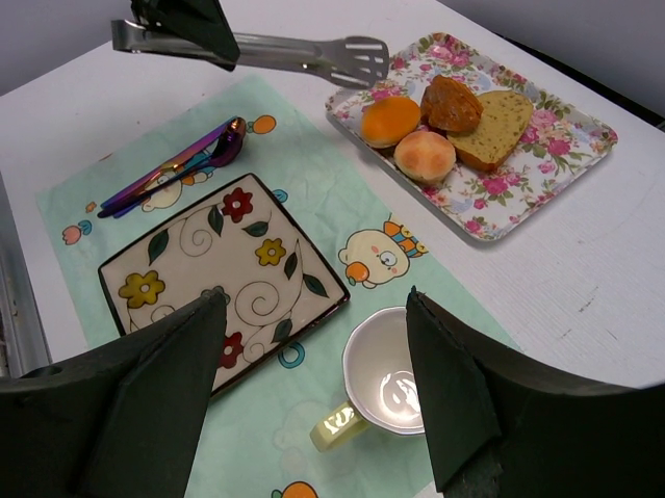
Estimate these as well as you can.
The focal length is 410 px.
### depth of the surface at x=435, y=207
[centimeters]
45.2cm.

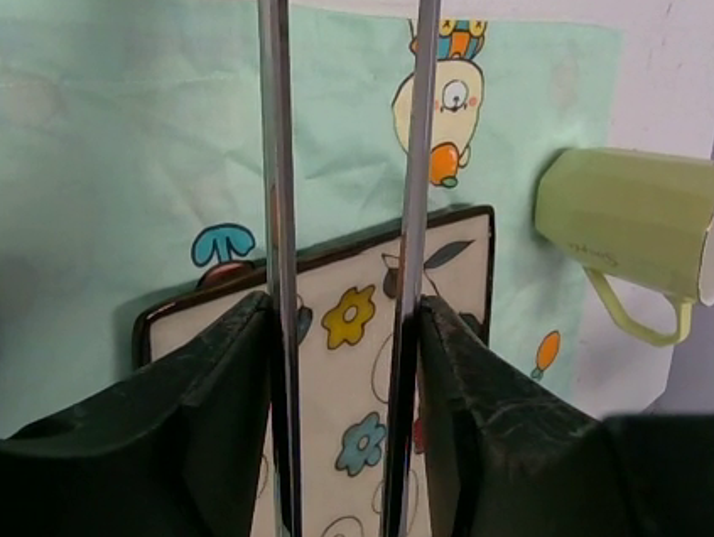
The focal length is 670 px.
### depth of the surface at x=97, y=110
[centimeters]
21.1cm.

